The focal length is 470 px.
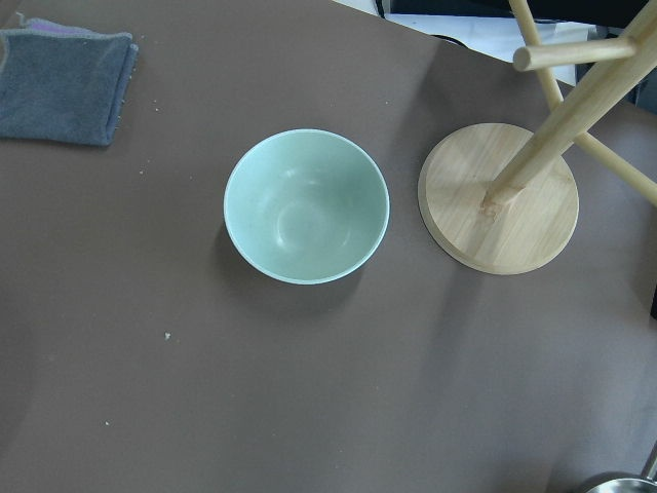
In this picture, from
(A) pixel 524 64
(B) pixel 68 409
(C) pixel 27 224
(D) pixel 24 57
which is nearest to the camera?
(A) pixel 524 64

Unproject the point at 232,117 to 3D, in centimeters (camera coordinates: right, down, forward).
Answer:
(-9.6, -12.5, 46.8)

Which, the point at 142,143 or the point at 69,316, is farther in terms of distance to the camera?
the point at 142,143

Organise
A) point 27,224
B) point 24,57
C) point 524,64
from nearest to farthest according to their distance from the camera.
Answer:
point 524,64, point 27,224, point 24,57

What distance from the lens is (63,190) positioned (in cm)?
44.1

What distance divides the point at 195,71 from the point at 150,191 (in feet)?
0.443

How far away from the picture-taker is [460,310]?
422 mm

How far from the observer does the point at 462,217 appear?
435 mm

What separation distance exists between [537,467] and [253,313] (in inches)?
10.56

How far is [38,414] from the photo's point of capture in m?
0.386

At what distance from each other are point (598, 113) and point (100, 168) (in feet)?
1.356

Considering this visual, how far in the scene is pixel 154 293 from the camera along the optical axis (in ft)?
1.370

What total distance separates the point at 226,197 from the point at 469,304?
0.231 metres

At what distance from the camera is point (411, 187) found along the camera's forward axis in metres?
0.453

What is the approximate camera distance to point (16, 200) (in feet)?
1.433

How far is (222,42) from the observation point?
0.491 m

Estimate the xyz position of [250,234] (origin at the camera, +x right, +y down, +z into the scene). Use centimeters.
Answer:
(-6.7, -0.9, 40.1)

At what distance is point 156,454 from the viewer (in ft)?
1.251

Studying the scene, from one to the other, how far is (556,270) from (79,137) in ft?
1.508

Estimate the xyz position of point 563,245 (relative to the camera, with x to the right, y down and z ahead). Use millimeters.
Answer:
(212, 1, 432)

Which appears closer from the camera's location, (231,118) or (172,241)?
(172,241)

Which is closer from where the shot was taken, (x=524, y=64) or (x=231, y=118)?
(x=524, y=64)

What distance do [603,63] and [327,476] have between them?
34.6 centimetres
